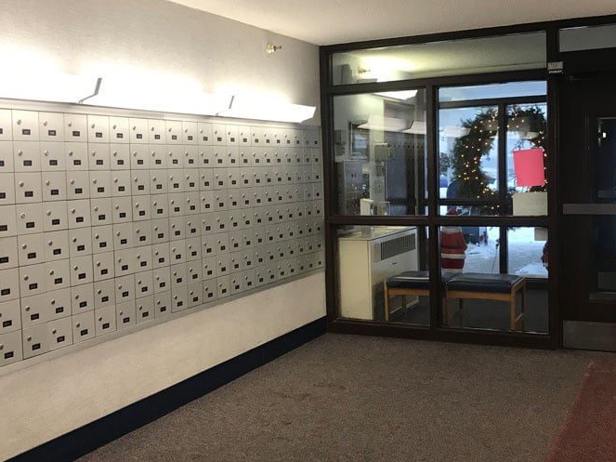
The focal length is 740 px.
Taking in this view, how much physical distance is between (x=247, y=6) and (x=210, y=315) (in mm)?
1953

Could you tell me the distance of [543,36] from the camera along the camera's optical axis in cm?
545

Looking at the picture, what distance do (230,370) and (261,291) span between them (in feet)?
2.06

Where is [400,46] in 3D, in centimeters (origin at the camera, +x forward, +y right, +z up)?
(589, 74, 147)

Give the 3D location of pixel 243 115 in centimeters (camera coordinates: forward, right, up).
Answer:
(492, -43, 77)

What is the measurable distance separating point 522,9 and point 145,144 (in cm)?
267

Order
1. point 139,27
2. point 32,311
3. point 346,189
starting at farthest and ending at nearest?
point 346,189
point 139,27
point 32,311

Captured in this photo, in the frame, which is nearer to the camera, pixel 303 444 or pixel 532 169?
pixel 303 444

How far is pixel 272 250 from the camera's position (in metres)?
5.40

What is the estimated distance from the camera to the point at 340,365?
208 inches

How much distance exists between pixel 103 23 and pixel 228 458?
232 centimetres

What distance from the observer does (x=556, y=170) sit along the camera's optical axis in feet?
17.8

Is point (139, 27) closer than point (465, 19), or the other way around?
point (139, 27)

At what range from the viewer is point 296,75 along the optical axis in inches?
228

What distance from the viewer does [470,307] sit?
19.5ft

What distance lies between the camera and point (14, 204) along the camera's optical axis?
3.28 m

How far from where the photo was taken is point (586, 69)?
5249mm

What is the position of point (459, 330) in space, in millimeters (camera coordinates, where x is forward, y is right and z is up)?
(5826, 1191, -782)

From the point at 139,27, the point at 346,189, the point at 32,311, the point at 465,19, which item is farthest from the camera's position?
the point at 346,189

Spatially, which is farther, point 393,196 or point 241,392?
point 393,196

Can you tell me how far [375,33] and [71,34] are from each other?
267 centimetres

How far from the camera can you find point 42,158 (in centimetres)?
343

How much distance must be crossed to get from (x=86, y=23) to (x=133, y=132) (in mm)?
604
